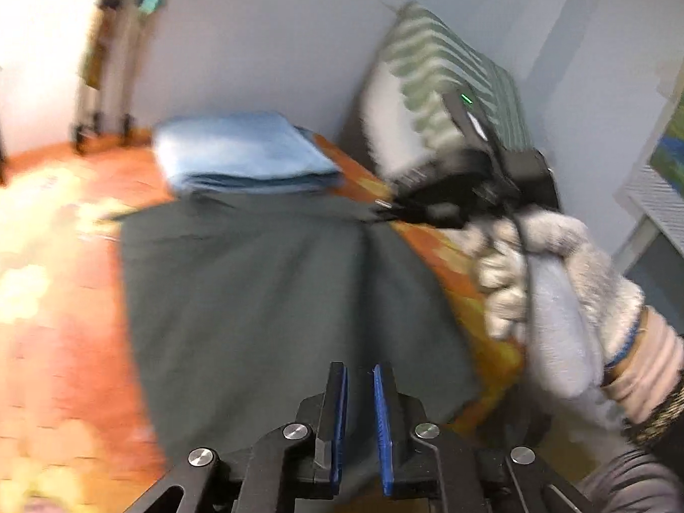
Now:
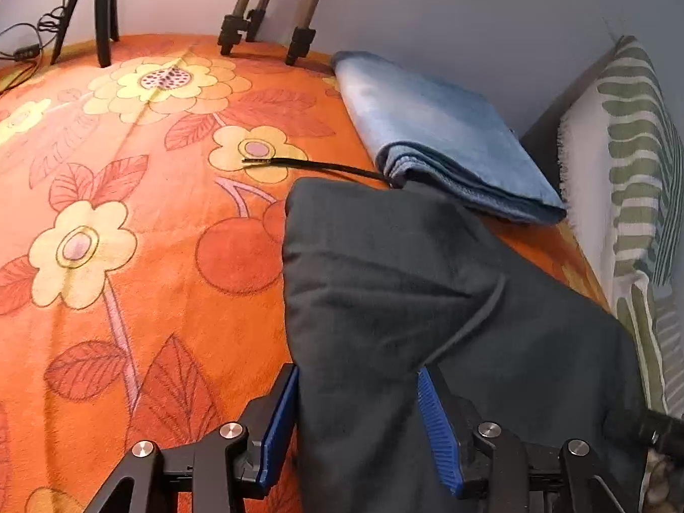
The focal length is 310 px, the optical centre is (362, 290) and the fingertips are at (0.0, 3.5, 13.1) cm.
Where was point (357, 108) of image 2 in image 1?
[163, 164]
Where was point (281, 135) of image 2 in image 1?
[118, 200]
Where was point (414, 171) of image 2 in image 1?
[197, 192]
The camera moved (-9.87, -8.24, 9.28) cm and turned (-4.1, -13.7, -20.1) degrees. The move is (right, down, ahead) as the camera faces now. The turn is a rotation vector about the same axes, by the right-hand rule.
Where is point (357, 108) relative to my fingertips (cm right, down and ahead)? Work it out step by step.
Match in image 1: (163, 164)
Lens distortion: too large to triangulate
Depth ≈ 25.2 cm
Right of the camera ≈ -0.5 cm
Down from the camera ≈ -16.8 cm
From the fingertips = (right, down, depth) - fingertips = (-0.5, -16.8, 25.2) - (0.0, 3.5, 13.1) = (-0.5, -20.3, 12.1) cm
Between the fingers? no
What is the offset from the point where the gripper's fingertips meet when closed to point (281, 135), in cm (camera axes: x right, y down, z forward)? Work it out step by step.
Match in image 1: (118, 200)
Lens distortion: too large to triangulate
Depth ≈ 20.3 cm
Right of the camera ≈ -6.0 cm
Down from the camera ≈ -11.5 cm
From the fingertips = (right, down, depth) - fingertips = (-6.0, -11.5, 20.3) - (0.0, 3.5, 13.1) = (-6.0, -15.0, 7.2) cm
Between the fingers? no
